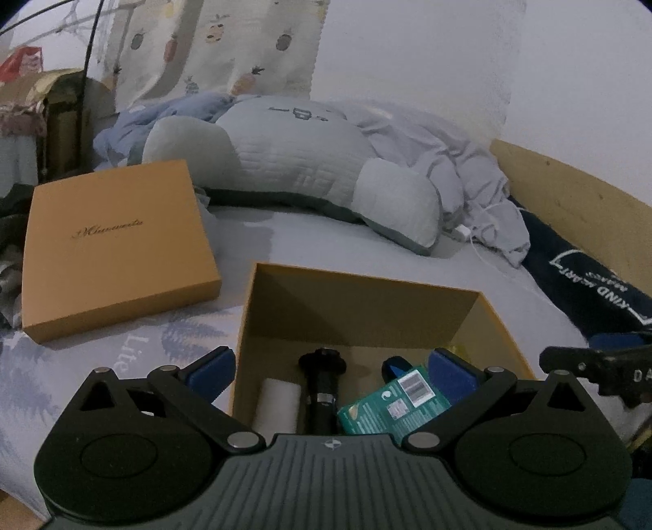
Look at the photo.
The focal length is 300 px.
Prompt: the depth at the spot at 493,116, in cm? Roughly is fine.
Response: 134 centimetres

Prompt: Which is at a greater distance from the camera, the spot at 135,369 or the spot at 404,137?
Response: The spot at 404,137

Prompt: Taking 100 centimetres as the threshold, is the spot at 346,267 beyond it from the camera? (yes/no)
Response: No

Prompt: For the log: distance between the spot at 582,281 and the spot at 446,382, in cm? Roughly is fine.
Response: 82 centimetres

Prompt: Depth estimate for the spot at 582,281, please. Give it in cm. Roughly is fine.
Response: 64 centimetres

Prompt: Where along the depth axis is the spot at 446,382, counting from the camera, in cm? Roughly is fine.
Response: 12 centimetres

